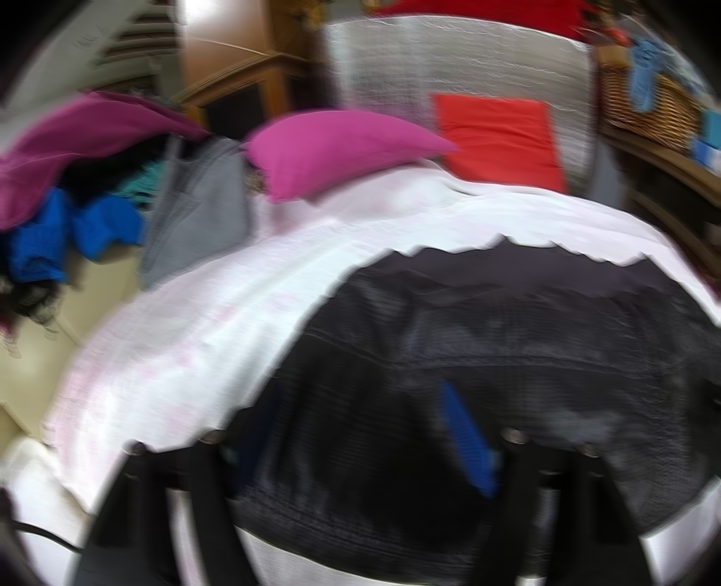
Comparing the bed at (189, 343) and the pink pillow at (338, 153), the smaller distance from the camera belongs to the bed.
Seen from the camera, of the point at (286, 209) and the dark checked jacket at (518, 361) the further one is the point at (286, 209).
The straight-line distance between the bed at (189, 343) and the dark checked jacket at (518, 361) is 33.4 centimetres.
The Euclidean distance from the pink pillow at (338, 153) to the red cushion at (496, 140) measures 54.2 centimetres.
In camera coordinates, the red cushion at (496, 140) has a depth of 63.7 centimetres.
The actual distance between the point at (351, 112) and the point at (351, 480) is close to 61.7 centimetres.
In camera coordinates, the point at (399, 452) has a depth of 12.9 centimetres.
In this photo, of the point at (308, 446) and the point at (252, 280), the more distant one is the point at (252, 280).
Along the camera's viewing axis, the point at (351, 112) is 47.7 centimetres out.
